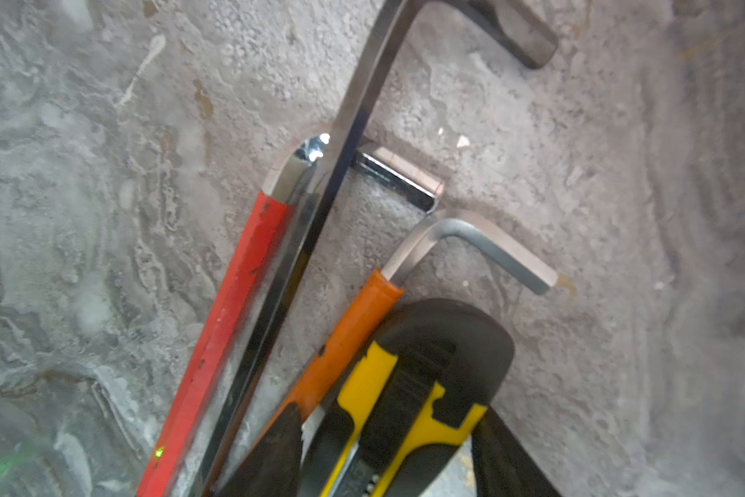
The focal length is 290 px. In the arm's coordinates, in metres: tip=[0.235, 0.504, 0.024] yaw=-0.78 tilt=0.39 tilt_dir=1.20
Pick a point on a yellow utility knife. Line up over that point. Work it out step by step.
Yellow utility knife: at (390, 401)
Going straight down, the gripper lands at: (377, 416)
Offset right in the picture ≈ 0.005 m
Offset up in the picture ≈ 0.011 m
Picture right, in the arm's axes = (cos(yaw), sin(yaw)) = (cos(-0.78), sin(-0.78)) = (0.711, -0.703)
Picture up, in the arm's axes = (-sin(yaw), cos(yaw)) = (0.703, 0.711)
Move = offset right × picture right + offset up × picture up = 0.005 × (0.711, -0.703) + 0.011 × (0.703, 0.711) = (0.011, 0.004) m
New position = tip + move = (0.235, 0.504) + (0.011, 0.004) = (0.246, 0.508) m
Distance to move = √(0.011² + 0.004²) = 0.012 m
Already lined up (within 0.02 m)? 0.012 < 0.02, so yes
